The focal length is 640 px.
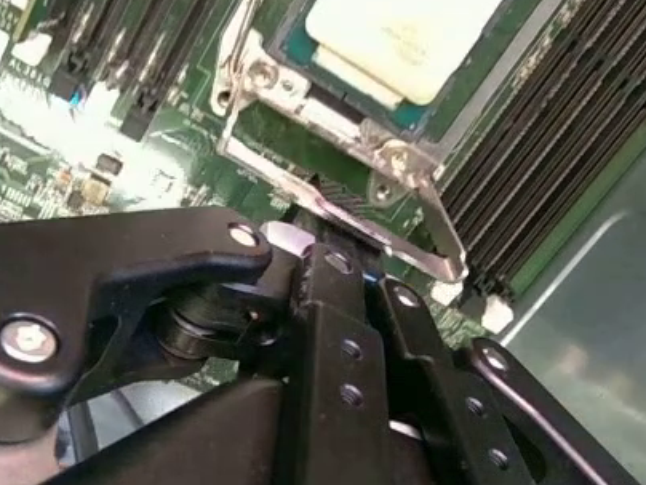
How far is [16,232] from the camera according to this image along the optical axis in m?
0.084

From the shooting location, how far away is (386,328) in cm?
12.6

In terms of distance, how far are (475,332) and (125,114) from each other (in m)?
0.140

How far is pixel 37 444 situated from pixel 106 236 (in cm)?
3.5

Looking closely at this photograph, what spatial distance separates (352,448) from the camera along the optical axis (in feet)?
0.248

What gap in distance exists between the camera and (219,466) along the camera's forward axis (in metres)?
0.072

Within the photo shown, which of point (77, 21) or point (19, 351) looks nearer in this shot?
point (19, 351)

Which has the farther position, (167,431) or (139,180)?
(139,180)

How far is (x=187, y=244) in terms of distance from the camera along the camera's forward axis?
105 millimetres

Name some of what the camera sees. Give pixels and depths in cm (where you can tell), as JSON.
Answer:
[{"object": "thin metal lever", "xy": [437, 231]}, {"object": "metal-framed socket", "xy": [258, 74], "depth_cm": 17.9}]

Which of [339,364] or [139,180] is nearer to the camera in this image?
[339,364]

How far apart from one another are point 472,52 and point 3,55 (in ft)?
0.440

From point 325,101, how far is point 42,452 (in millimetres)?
136

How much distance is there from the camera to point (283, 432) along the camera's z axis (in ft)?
0.261

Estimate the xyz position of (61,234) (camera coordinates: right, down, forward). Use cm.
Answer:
(-3.8, -0.1, 9.0)

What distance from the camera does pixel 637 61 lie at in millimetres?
191

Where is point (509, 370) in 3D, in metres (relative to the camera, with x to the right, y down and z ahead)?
(0.036, 0.025, 0.124)

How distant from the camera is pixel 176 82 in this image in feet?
0.601
